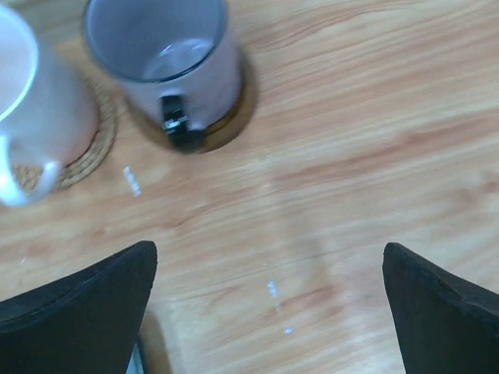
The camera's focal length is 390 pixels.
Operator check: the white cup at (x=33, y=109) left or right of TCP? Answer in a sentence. To grasp the white cup at (x=33, y=109), the jaws have to slide left.
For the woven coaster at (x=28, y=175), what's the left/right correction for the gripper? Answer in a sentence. Relative to the jaws, the side-to-side position of the woven coaster at (x=28, y=175) is 202 millimetres to the left.
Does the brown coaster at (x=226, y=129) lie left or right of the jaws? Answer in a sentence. The side of the gripper that the brown coaster at (x=226, y=129) is on is the left.
